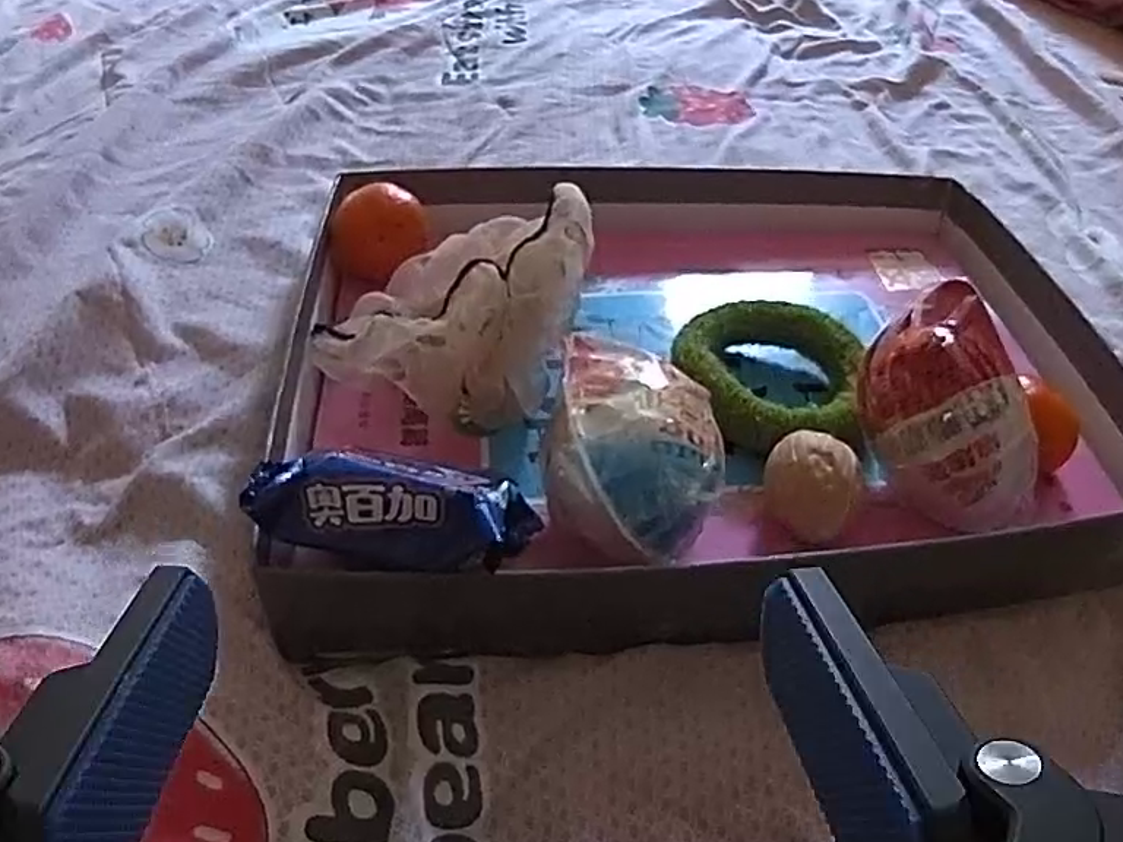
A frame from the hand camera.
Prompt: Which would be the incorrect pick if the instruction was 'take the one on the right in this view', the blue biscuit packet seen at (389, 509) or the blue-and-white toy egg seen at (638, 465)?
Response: the blue biscuit packet

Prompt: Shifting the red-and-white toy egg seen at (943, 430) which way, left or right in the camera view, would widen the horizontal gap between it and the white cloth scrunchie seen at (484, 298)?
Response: right

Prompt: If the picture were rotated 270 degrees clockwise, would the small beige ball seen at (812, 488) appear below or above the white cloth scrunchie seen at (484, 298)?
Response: above

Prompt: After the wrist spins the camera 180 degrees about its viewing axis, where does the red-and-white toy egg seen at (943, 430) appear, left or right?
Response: left

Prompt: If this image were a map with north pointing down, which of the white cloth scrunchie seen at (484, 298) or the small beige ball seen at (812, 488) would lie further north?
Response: the small beige ball

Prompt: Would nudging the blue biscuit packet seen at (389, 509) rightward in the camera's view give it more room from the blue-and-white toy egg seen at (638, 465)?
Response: no

